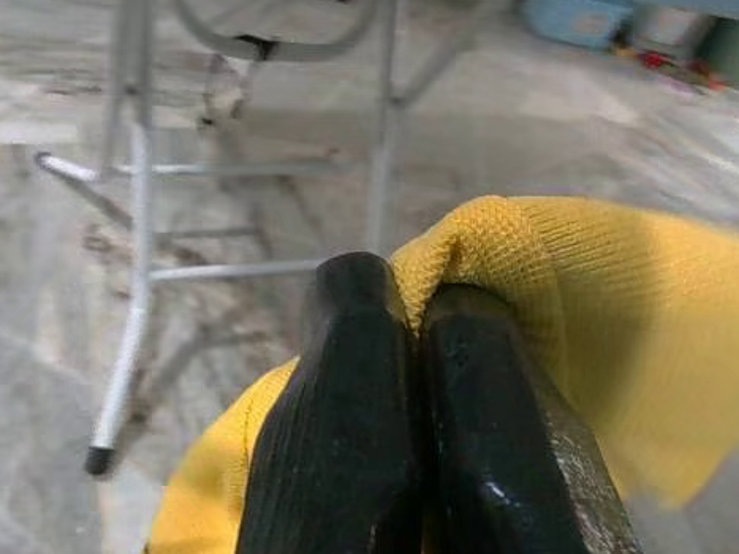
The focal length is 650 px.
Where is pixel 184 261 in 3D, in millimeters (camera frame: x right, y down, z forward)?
(-317, -27, 1090)

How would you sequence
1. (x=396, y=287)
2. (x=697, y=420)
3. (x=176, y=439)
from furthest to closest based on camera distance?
(x=176, y=439) → (x=697, y=420) → (x=396, y=287)

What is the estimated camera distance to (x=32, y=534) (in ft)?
2.544

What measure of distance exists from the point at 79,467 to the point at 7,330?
24.6 cm

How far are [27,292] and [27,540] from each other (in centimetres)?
37.5

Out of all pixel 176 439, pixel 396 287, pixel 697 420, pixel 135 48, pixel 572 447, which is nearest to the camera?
pixel 572 447

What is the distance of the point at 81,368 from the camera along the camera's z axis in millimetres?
923

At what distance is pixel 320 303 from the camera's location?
0.261 feet

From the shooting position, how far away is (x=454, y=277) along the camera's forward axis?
0.085 meters

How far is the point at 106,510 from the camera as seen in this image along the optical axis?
814 mm

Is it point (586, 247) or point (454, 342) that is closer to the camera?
point (454, 342)

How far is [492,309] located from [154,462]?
882 mm

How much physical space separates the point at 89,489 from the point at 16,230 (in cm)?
46.4

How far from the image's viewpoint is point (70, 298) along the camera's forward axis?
0.988 meters

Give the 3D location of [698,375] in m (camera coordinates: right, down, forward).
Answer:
(0.052, 0.015, 0.102)

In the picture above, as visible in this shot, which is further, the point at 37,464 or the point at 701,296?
the point at 37,464

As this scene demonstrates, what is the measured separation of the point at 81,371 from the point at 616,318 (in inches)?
37.34

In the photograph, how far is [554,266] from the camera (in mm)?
90

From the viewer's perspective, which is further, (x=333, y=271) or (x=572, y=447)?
(x=333, y=271)

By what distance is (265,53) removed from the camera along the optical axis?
837 millimetres

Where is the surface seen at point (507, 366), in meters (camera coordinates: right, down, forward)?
(0.014, 0.009, 0.068)

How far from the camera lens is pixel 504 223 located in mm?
85

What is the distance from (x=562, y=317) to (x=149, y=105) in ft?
2.642
